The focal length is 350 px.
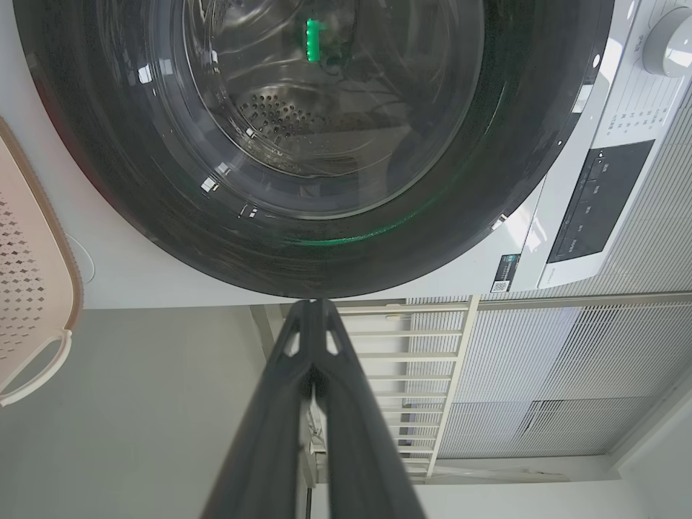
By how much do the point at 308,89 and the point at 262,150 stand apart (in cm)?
8.4

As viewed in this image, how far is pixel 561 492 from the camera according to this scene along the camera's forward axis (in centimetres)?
235.3

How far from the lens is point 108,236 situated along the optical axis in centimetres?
41.5

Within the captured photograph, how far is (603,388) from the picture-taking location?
206.4cm

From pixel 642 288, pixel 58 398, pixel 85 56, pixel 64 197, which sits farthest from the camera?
pixel 642 288

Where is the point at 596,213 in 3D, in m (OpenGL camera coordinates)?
(0.307, 0.057, -0.454)

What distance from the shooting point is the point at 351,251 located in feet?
1.35

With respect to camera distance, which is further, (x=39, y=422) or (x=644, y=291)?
(x=644, y=291)

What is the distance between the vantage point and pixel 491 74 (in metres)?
0.31

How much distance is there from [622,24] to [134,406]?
3.237ft

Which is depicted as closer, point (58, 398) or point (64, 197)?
point (64, 197)

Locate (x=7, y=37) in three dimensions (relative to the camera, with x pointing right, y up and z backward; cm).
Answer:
(-31.3, 20.7, -27.6)

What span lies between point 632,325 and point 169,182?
2138 millimetres

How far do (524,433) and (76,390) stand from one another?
2591mm

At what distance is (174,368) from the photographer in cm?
93.0

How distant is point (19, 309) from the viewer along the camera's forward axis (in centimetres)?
37.9

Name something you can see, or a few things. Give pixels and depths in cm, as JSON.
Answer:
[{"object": "dark panel", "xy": [600, 194], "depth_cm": 43.6}, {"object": "control knob", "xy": [675, 40], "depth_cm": 32.0}, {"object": "perforated drum", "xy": [282, 115], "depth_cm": 37.4}]

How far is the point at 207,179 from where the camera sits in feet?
1.25
